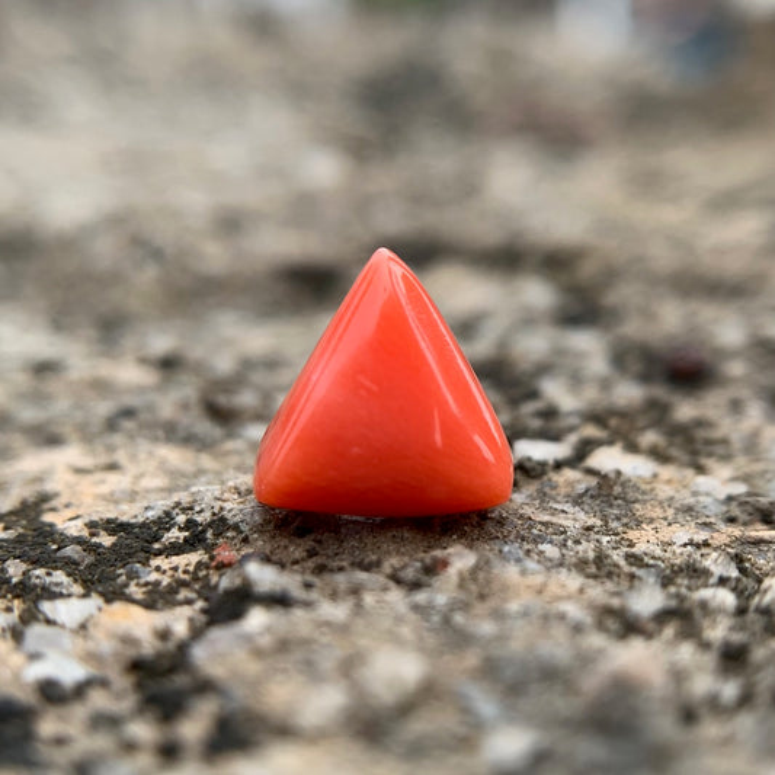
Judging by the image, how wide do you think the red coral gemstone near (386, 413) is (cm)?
~1.0 centimetres
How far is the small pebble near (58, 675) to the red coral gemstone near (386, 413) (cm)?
~1.5 centimetres
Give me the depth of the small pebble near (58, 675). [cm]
~4.5 centimetres
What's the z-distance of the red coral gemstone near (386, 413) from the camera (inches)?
~2.0 inches
